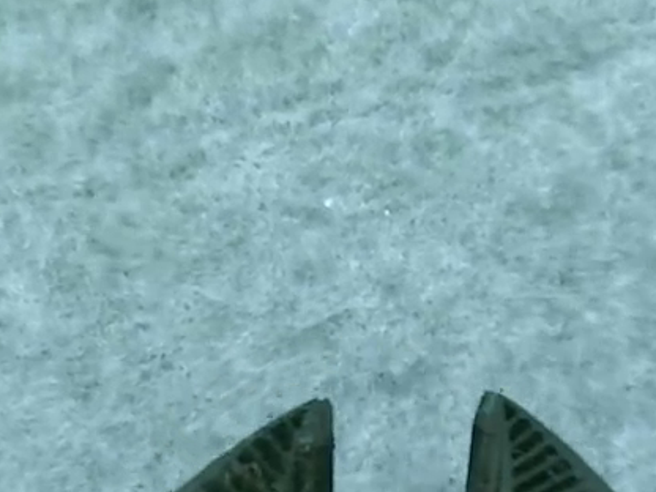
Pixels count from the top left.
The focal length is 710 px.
Question: Camera distance of the spot at pixel 185,125, in centimeters? Just the number.
Answer: 15.6

Question: Tell me if the spot at pixel 473,19 is nearer to the camera than 7 cm. True or false?
Answer: false

Question: Where along the depth axis is the spot at pixel 104,316, counting from the camera, in centimeters? Just the number.
Answer: 15.5

Question: depth of the spot at pixel 191,183
Use centimeters. Just the number.
Answer: 15.5

Question: The spot at pixel 473,19 and the spot at pixel 104,316: distance, in centimeters? Just the number.
Answer: 9.9

